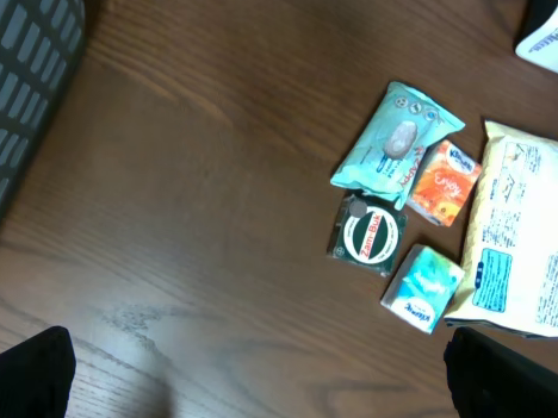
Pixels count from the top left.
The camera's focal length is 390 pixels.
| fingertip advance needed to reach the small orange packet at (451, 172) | 290 mm. |
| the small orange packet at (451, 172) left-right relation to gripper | Right. |
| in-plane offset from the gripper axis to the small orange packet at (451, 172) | Right by 192 mm; down by 59 mm. |
